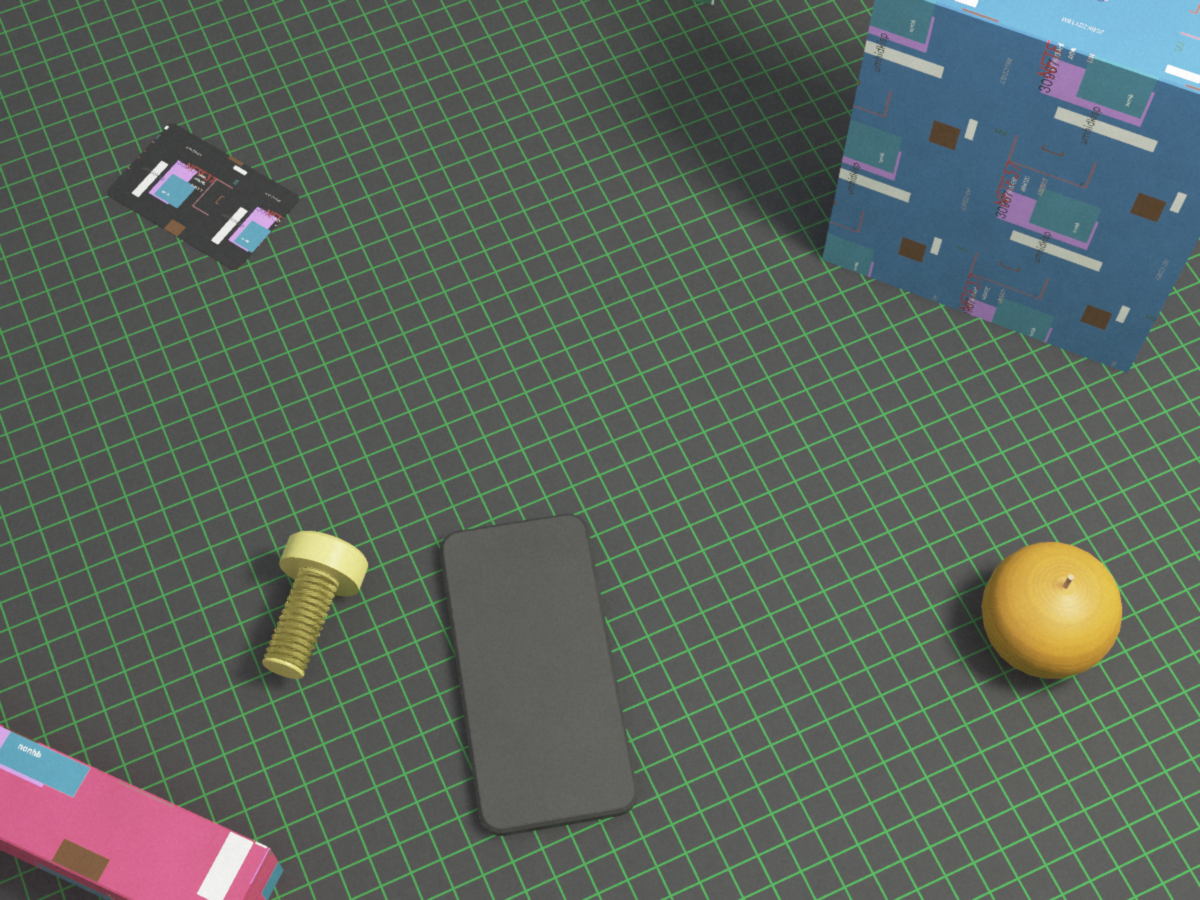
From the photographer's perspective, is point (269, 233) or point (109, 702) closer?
point (109, 702)

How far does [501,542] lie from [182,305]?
21.0 cm

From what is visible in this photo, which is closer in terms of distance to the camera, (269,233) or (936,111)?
(936,111)

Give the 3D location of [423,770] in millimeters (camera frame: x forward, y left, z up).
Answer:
(817, 78, -141)

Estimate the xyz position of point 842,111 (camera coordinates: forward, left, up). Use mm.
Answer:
(977, -128, 178)

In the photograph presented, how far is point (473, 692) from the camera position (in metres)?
0.825

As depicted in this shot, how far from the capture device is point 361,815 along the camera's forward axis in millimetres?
808

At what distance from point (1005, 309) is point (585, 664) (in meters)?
0.273

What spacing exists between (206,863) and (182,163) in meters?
0.380

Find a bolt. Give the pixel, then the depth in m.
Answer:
[311, 596], 0.824 m

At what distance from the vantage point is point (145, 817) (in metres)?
0.768

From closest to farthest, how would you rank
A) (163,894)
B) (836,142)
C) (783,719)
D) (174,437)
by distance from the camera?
(163,894)
(783,719)
(174,437)
(836,142)

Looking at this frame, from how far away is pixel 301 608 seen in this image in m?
0.822

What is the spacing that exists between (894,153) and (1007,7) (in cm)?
10.8

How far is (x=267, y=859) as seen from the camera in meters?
0.766

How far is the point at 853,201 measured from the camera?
2.894ft

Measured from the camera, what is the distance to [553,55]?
0.993 metres

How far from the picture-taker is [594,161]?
96.3cm
